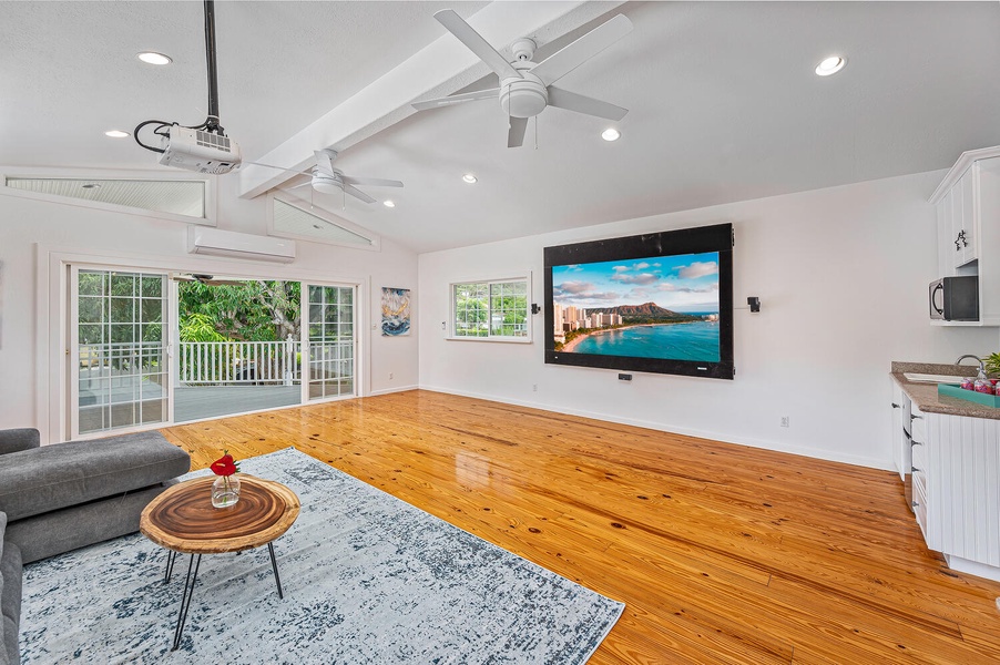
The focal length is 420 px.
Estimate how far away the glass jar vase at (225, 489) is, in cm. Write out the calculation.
Endpoints: (225, 476), (225, 508)
Real size ≈ 15.6 cm
Size in the image = 508 − 476 = 32 px
Distance from the camera = focal length × real size ÷ size in the image = 420 × 15.6 ÷ 32 = 204.8 cm
